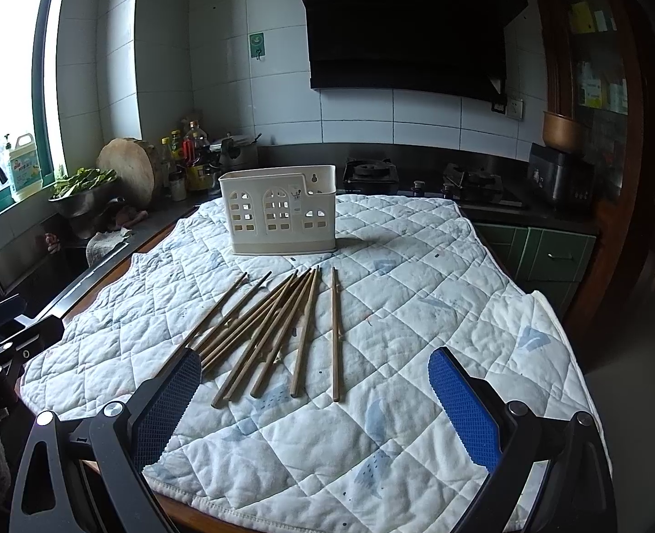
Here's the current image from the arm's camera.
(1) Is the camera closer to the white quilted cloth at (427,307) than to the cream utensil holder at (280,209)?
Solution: yes
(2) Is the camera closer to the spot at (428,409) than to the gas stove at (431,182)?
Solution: yes
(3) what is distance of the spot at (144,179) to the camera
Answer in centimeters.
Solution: 77.4cm
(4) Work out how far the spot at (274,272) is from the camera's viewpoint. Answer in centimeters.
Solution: 44.1cm
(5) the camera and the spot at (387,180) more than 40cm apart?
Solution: yes
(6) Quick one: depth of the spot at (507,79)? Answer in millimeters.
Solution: 911mm
